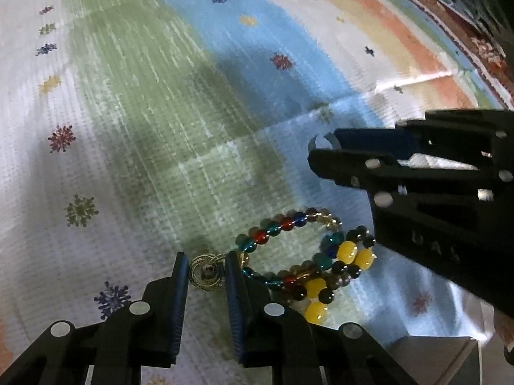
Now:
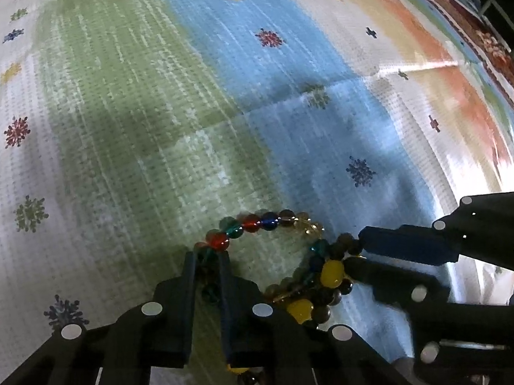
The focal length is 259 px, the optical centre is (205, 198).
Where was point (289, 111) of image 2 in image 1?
[300, 125]
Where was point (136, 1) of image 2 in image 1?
[163, 23]
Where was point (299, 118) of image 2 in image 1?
[309, 131]
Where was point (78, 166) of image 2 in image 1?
[125, 169]
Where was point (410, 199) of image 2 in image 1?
hidden
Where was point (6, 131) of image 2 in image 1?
[50, 138]
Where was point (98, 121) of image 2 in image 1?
[141, 132]
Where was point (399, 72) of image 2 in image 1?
[394, 87]
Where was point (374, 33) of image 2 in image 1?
[372, 52]
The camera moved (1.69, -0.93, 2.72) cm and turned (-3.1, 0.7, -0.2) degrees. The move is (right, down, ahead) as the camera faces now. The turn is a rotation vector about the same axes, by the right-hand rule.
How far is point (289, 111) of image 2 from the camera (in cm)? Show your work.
In image 1: (300, 125)
Lens distortion: too large to triangulate
Depth ≈ 14.8 cm
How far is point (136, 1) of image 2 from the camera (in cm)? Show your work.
In image 1: (163, 23)
Lens distortion: too large to triangulate
Depth ≈ 16.7 cm
